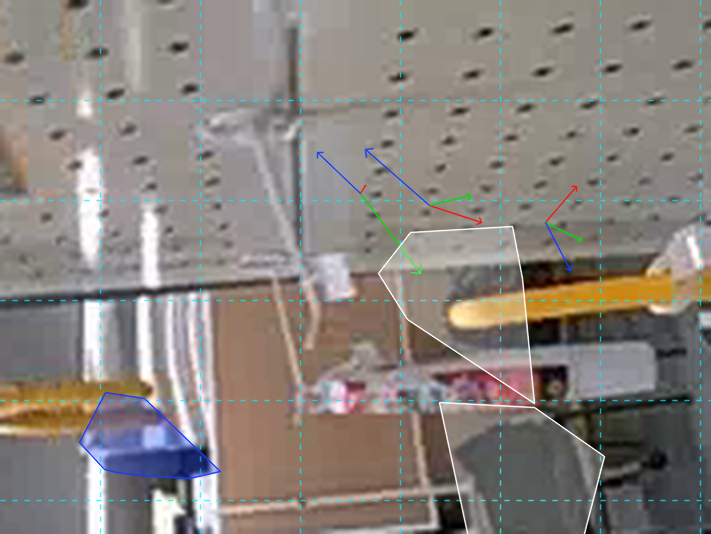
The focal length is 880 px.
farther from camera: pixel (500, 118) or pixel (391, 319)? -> pixel (391, 319)
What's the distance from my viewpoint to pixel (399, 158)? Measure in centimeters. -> 41.3 centimeters
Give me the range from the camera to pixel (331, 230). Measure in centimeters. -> 49.6 centimeters
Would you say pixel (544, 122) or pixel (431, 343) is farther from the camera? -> pixel (431, 343)
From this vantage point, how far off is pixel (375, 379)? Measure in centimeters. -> 48.7 centimeters
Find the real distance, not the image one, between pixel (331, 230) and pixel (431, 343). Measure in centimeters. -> 316.0 centimeters
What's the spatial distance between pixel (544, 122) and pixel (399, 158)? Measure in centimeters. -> 6.8 centimeters
